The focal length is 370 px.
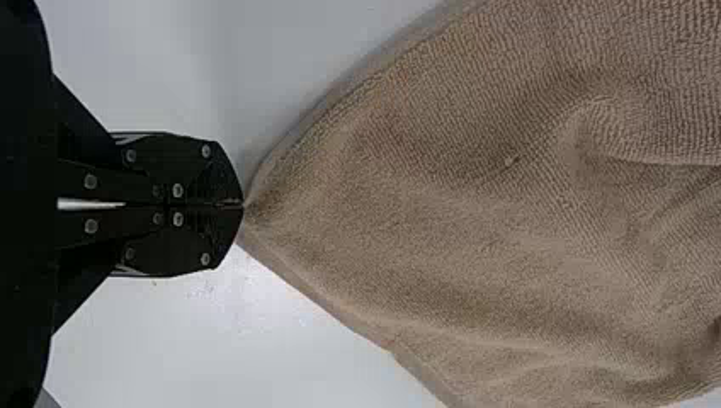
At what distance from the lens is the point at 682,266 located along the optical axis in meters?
0.22

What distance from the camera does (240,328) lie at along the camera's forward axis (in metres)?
0.26

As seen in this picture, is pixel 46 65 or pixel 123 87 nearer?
pixel 46 65

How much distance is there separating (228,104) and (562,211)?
7.06 inches

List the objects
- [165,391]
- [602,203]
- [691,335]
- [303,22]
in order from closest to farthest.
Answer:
[303,22], [602,203], [691,335], [165,391]

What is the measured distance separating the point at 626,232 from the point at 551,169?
2.78 inches

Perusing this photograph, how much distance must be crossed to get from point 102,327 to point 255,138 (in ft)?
0.63

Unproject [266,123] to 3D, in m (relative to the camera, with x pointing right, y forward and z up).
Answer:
(-0.052, 0.190, 0.041)

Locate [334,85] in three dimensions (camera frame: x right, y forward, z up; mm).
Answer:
(-16, 181, 57)

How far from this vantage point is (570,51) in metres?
0.17

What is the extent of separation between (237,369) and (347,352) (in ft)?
0.29

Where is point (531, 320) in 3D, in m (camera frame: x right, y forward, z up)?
(0.108, 0.240, -0.077)

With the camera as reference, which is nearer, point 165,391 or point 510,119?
point 510,119

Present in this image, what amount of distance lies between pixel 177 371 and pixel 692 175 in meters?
0.36

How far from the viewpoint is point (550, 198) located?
0.18 meters

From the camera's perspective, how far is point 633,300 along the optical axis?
23.4 centimetres

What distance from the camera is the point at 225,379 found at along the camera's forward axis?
0.29 metres

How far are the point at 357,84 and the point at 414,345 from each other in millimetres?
182

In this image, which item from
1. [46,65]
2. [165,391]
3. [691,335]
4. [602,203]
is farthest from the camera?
[165,391]

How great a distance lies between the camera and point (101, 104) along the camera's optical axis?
186 millimetres

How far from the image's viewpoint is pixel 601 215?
199 mm

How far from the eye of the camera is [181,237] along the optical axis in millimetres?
159

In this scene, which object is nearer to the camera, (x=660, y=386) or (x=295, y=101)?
(x=295, y=101)
